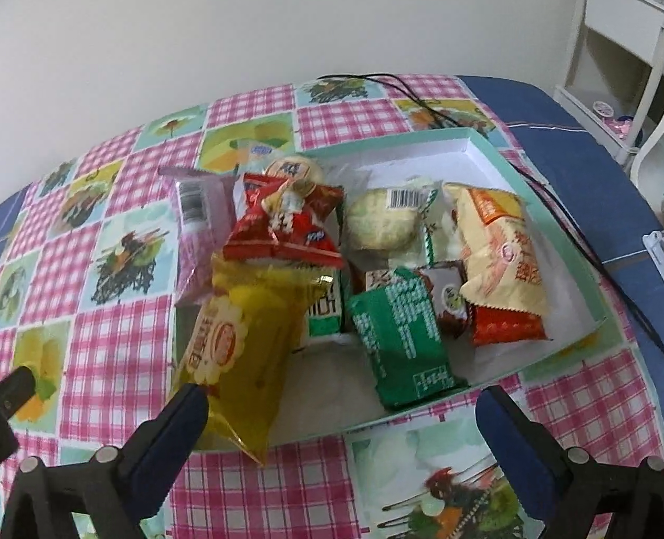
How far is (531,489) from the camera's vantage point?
5.6 cm

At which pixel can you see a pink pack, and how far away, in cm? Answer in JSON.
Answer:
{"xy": [200, 236], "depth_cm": 19.8}

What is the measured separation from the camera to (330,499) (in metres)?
0.155

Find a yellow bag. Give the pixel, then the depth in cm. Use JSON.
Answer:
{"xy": [239, 346], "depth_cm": 14.2}

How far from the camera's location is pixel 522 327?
0.616ft

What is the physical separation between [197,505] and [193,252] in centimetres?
16.8

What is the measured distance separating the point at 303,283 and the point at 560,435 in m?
0.200

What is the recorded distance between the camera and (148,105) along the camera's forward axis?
1.370 ft

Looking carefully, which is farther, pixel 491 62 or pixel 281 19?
pixel 491 62

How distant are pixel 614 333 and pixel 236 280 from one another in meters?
0.293

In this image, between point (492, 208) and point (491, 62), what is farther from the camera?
point (491, 62)

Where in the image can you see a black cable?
[570,236]

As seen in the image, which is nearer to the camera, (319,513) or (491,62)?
(319,513)

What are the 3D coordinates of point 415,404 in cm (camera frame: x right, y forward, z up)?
(4.8, 16.9, -7.7)

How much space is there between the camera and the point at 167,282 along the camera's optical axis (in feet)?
0.845

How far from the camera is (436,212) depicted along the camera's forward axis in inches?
9.60

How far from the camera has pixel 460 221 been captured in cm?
22.3

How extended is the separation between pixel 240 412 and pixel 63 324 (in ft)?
0.837

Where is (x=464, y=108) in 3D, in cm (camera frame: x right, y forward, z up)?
(17.6, 37.1, 21.9)

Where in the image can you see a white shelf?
(649,42)

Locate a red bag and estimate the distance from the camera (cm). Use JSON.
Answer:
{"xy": [284, 225], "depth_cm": 19.5}

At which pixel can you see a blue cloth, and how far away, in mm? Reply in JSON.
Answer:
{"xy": [596, 173], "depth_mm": 304}

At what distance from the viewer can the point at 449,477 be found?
0.509 ft
